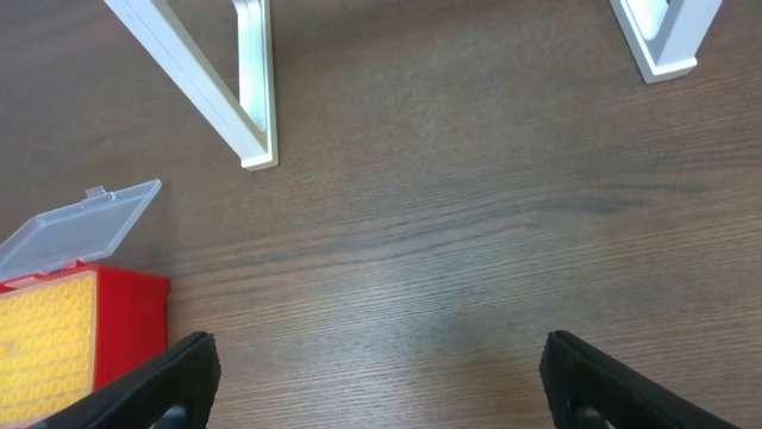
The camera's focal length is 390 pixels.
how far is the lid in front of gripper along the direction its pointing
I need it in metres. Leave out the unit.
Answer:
0.197
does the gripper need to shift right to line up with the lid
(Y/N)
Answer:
N
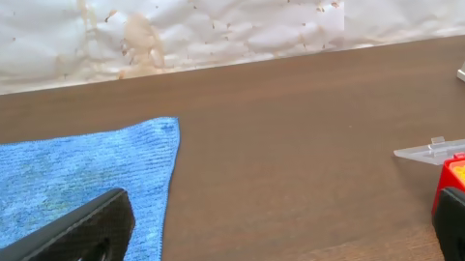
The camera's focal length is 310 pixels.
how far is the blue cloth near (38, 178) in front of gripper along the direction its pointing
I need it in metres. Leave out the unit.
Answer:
0.186
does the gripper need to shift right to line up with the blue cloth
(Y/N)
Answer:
N
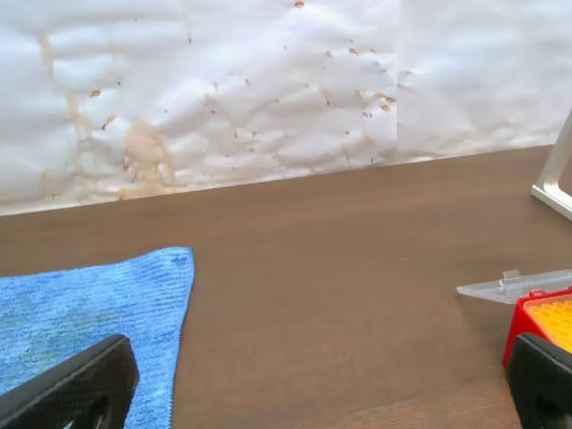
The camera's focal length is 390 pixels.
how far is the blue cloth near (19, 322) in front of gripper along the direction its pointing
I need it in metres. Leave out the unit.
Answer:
0.186
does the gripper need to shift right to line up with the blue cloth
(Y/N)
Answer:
N
